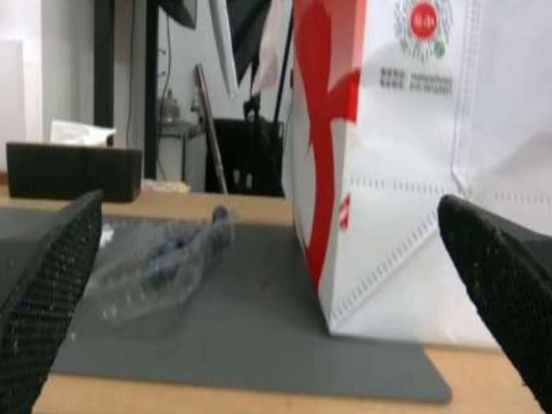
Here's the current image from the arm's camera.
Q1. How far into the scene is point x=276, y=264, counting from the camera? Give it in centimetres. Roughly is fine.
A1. 49 cm

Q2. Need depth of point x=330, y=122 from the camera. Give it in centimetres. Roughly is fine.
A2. 34 cm

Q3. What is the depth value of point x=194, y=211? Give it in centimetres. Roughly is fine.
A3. 71 cm

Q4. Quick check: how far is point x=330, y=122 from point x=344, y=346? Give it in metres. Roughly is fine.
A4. 0.14 m

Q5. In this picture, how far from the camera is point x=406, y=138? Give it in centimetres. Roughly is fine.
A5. 32 cm

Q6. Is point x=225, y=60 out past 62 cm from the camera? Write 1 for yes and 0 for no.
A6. 1

